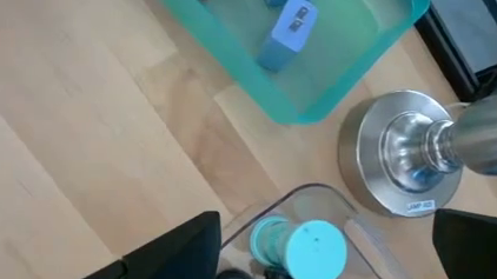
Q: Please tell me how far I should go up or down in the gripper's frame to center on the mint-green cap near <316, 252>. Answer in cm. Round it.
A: down: 9
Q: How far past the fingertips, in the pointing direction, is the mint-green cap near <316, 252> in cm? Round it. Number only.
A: 12
